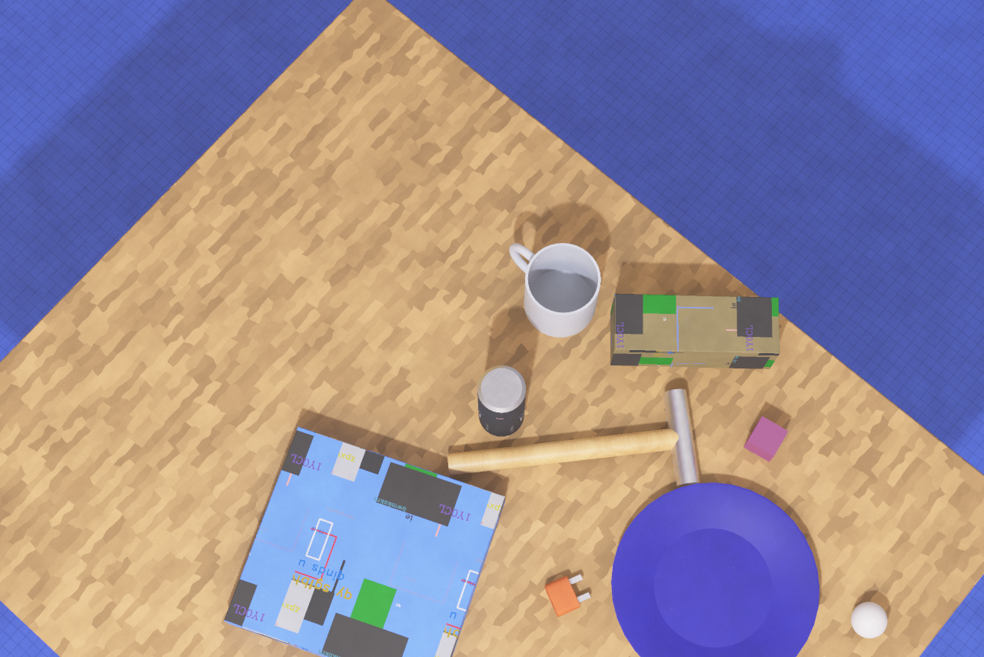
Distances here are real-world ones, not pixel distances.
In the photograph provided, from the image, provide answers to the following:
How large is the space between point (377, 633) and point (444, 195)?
0.54 meters

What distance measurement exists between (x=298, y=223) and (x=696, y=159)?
1.10m

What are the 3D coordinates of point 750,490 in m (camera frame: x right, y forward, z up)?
(0.295, 1.826, -0.184)

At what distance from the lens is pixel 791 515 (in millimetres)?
1839

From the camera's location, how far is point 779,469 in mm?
1854

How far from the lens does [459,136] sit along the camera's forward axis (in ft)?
6.46

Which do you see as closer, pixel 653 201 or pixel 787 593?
pixel 787 593

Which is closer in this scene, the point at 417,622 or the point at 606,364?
the point at 417,622

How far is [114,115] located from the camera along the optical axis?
2.87m

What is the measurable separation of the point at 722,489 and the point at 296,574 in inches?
19.29

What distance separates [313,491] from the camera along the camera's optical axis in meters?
1.80

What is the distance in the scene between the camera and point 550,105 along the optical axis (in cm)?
287.7

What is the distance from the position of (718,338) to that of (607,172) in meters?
1.06

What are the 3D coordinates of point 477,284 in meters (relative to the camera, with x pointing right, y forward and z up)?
(-0.017, 1.916, 0.053)

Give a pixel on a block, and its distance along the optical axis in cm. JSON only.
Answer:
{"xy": [766, 438], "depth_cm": 182.9}

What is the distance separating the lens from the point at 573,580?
5.932ft

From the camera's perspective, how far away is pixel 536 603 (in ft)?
5.95

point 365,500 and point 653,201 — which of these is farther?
point 653,201
